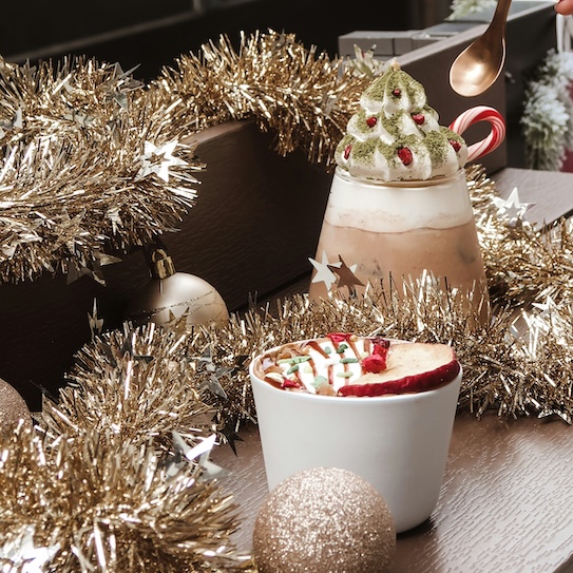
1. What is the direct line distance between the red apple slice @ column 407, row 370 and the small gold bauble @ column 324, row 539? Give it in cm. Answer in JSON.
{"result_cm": 9.3}
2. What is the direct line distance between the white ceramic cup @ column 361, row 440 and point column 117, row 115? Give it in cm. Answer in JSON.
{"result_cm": 22.8}
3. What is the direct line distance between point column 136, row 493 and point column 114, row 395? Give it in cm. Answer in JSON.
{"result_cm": 10.7}
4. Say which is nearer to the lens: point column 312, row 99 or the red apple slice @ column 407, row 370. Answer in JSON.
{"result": "red apple slice @ column 407, row 370"}
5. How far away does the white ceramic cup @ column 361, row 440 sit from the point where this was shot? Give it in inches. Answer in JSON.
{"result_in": 29.1}
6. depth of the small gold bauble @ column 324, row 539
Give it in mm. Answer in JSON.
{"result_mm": 685}
